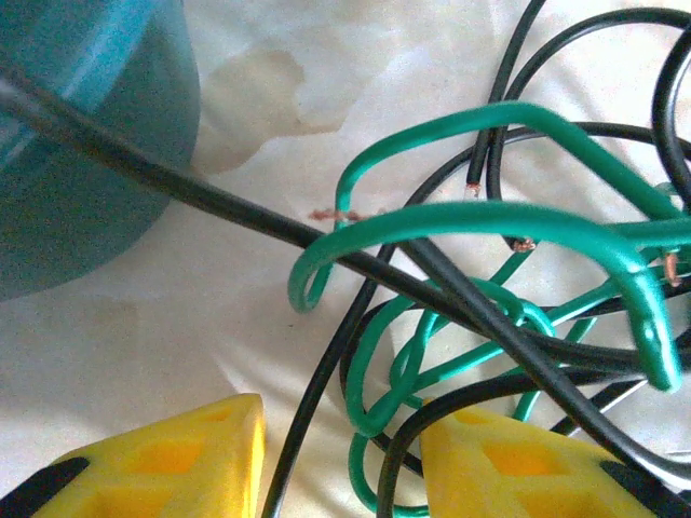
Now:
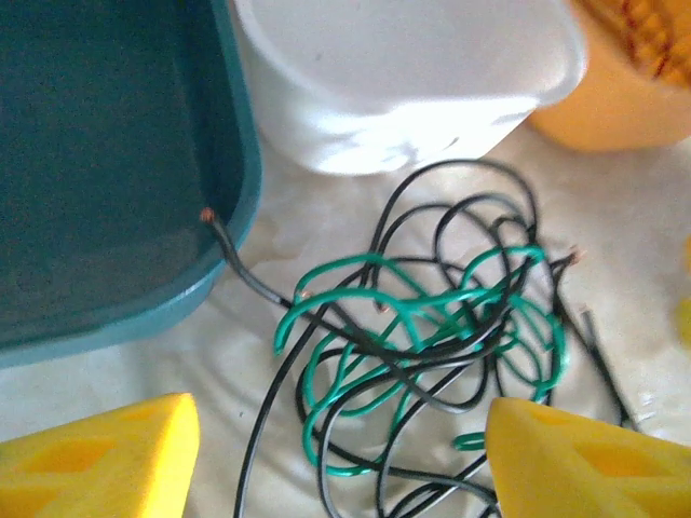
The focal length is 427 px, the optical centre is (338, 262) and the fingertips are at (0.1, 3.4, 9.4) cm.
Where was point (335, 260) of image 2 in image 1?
[414, 129]
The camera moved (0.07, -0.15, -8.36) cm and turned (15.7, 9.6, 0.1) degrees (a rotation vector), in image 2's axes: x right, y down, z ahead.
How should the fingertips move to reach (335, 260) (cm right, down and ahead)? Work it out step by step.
Match in image 1: (414, 129)
Lens distortion: small
Corrected for the turn = (414, 129) rotated by (-15.7, -9.6, -0.1) degrees = (339, 251)
Parallax in y = 251 - 260 = -9 px, too small to triangulate
Estimated depth ≈ 18.4 cm
Right of the camera = (x - centre x) × depth / focal length = (335 - 338) × 18.4 / 427 = -0.1 cm
Down from the camera = (y - centre y) × depth / focal length = (260 - 262) × 18.4 / 427 = -0.1 cm
Offset = (right, down, depth) - fingertips = (-0.1, -0.1, 18.4) - (0.1, 3.4, 9.4) = (-0.2, -3.5, 9.0) cm
Between the fingers? no
